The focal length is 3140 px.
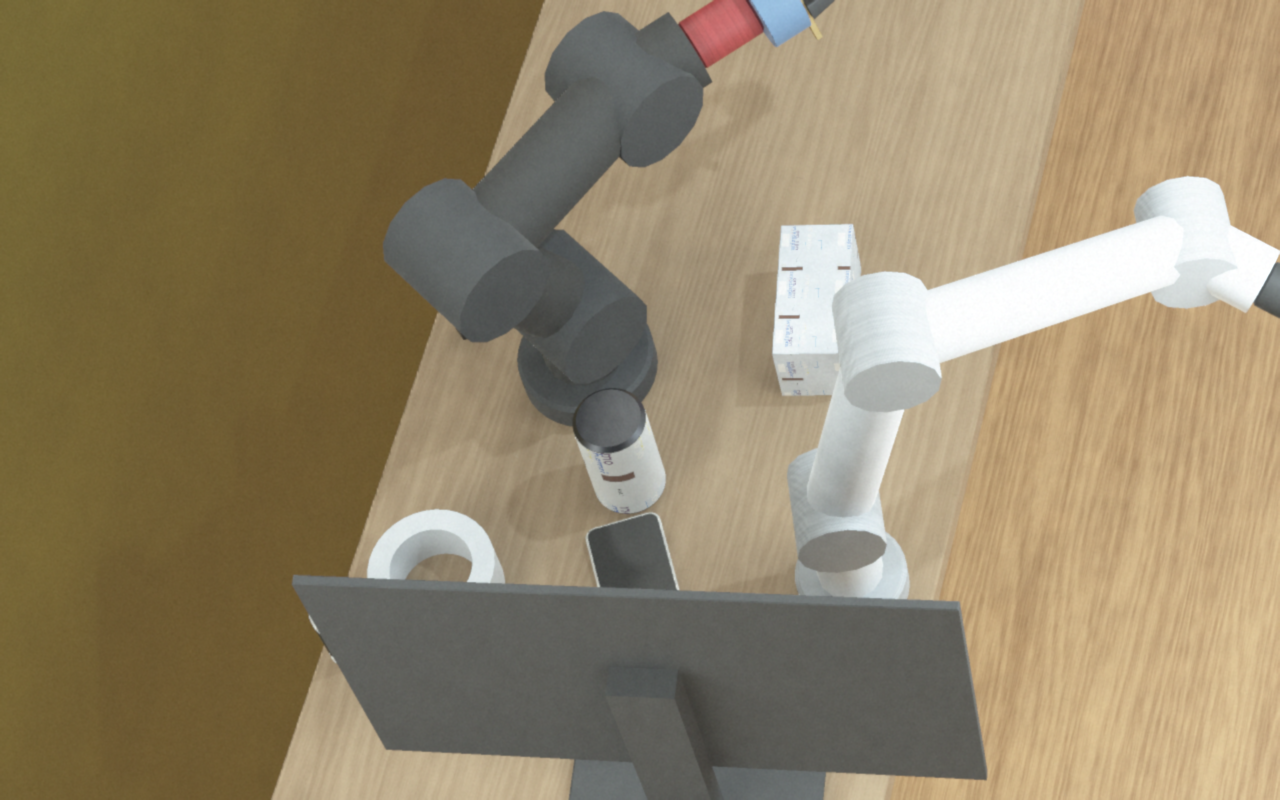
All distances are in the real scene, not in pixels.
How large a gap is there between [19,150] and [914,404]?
0.889 meters

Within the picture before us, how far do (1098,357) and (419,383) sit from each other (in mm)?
1235

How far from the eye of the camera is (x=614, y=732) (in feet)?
8.453

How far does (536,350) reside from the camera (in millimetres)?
2909

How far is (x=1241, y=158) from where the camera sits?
4.022m

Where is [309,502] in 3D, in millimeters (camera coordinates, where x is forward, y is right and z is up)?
(3627, -382, -119)

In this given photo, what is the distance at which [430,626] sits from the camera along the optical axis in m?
2.438

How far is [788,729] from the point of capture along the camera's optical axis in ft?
8.292

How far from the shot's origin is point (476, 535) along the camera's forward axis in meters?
2.806

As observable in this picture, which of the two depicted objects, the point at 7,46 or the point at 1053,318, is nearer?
the point at 1053,318

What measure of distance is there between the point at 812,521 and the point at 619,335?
309mm

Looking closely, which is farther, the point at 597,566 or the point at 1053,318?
the point at 597,566

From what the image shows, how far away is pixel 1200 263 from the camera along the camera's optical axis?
8.403 ft

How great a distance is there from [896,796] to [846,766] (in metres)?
1.100

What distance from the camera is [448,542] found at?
2.835m

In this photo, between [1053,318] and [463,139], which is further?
[463,139]

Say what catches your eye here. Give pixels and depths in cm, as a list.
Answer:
- can (619, 450): 274.4 cm

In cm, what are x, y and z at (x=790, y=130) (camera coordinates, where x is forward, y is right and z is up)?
(303.0, 14.5, 26.0)
